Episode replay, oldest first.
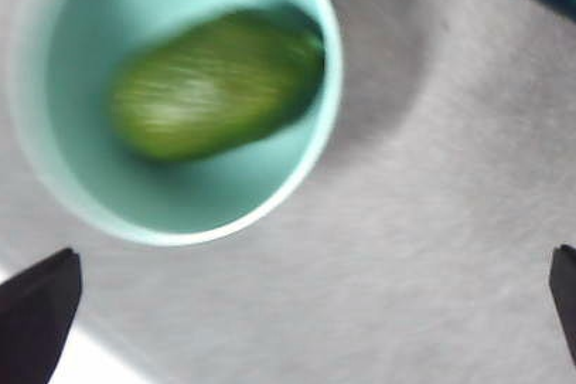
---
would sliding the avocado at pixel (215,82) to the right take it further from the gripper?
no
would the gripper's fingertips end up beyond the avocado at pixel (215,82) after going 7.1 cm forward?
no
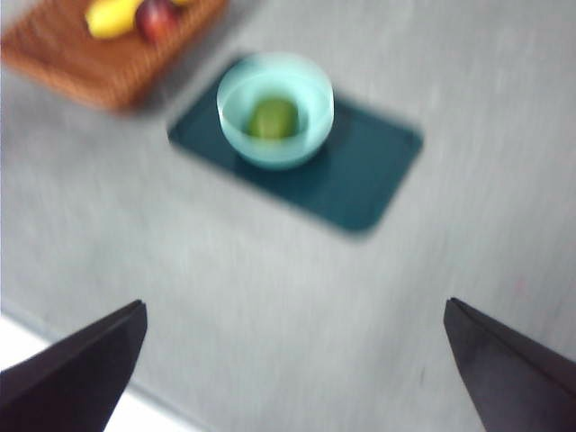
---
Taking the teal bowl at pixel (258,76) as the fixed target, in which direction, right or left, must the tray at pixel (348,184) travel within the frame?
left
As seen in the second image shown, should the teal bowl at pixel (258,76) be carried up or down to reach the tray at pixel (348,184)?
down
